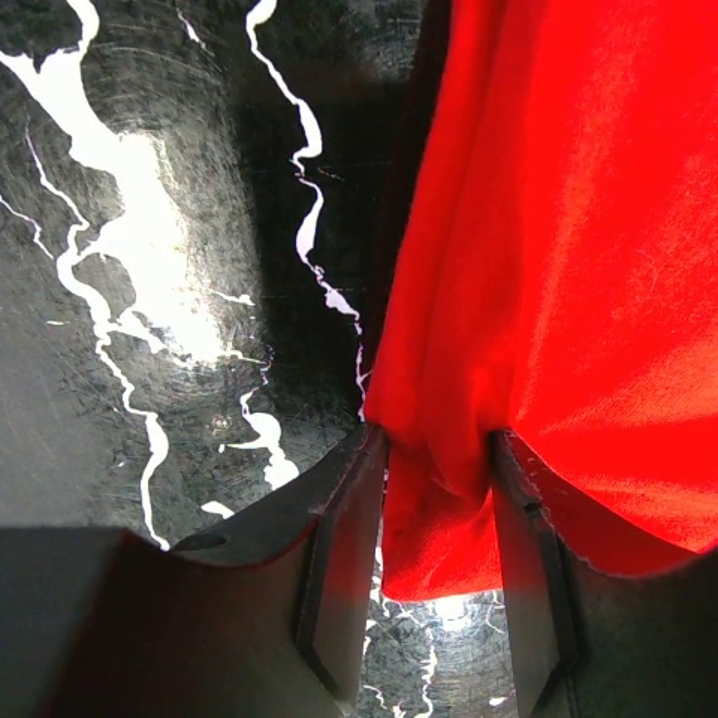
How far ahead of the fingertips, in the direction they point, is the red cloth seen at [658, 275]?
0.022 m

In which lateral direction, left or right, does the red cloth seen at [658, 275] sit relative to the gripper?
right

